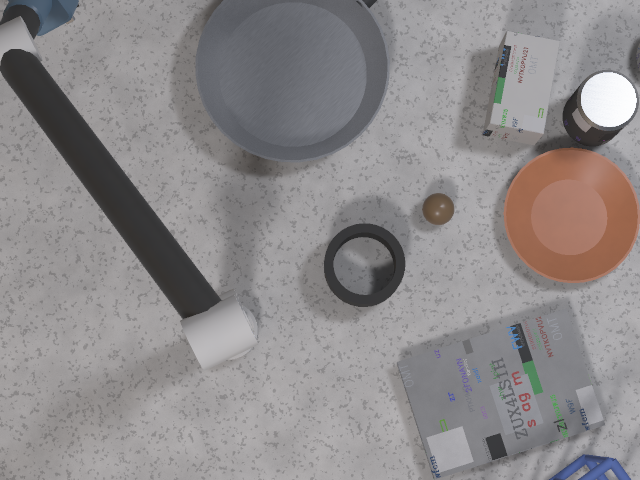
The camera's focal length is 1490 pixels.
Estimate the extra distance from the camera to the pan at pixel (x=292, y=74) compared with the spot at pixel (x=58, y=120). Reply in plain English.
Looks like 34 centimetres.
Let me know the depth of the spot at pixel (x=317, y=5). Reply in plain English.
About 188 centimetres.
How far away does the book at pixel (x=500, y=394) sit from the point where this was shot? Reply in plain English.
It's about 181 centimetres away.
How far is the book at pixel (x=500, y=394) away from the pan at pixel (x=292, y=74)? Reply in plain English.
About 47 centimetres, straight-line.
The can at pixel (x=600, y=108) — depth? Reply in plain English.
Roughly 176 centimetres.
Can you tell how far the spot at pixel (x=551, y=158) is from the camera? Reply in plain English.
184 centimetres or so.
What distance is the spot at pixel (x=392, y=241) from the camera at? Reply in plain English.
I'd say 180 centimetres.
